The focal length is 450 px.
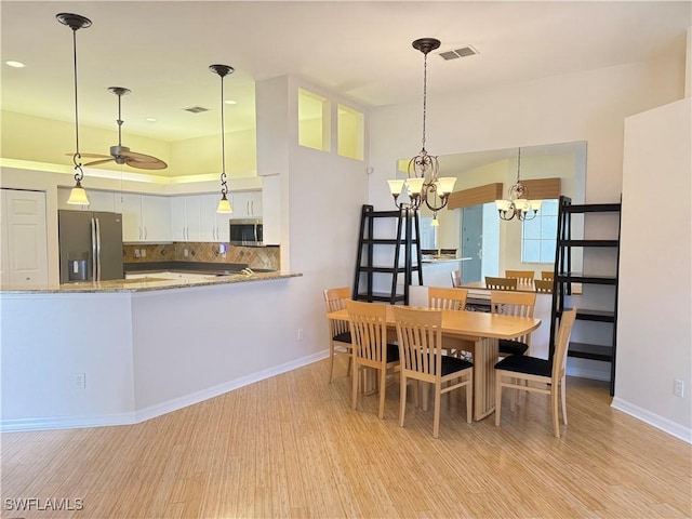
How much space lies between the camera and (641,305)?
3672mm

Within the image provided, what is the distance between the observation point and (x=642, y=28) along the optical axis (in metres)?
3.60

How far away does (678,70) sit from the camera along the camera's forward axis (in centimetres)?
405

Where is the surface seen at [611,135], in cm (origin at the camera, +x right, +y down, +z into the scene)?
(263, -123, 446)

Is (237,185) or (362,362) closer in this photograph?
(362,362)

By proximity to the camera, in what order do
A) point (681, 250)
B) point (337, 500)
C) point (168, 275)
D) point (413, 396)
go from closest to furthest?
point (337, 500) → point (681, 250) → point (413, 396) → point (168, 275)

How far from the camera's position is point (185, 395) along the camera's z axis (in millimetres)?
3984

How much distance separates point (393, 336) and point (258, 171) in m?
2.37

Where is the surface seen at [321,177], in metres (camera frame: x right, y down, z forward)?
(-0.29, -0.97, 5.34)

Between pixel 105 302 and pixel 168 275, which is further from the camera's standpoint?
pixel 168 275

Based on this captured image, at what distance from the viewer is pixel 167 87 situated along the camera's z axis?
5.00m

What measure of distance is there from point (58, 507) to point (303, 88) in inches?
166

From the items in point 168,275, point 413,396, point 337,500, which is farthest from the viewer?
point 168,275

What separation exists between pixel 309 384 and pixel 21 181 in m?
4.24

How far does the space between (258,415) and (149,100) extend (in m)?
4.03

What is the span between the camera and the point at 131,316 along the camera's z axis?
3.59 metres

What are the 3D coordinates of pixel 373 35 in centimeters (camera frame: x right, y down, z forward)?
(23, -184, 369)

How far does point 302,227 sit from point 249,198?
1.61 m

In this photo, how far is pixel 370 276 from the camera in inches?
231

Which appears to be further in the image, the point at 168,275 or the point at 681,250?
the point at 168,275

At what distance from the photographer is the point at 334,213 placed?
557cm

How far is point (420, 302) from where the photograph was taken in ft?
18.6

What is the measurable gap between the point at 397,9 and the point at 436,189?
1.40 meters
